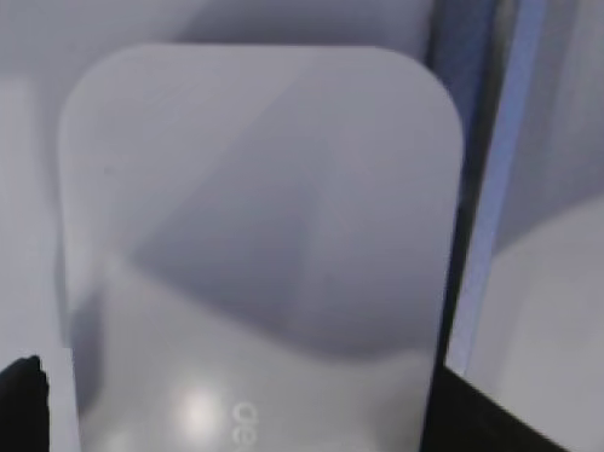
The sideways and vertical offset from the gripper's axis to the eraser near (257, 303) is 6 mm right and 29 mm up.
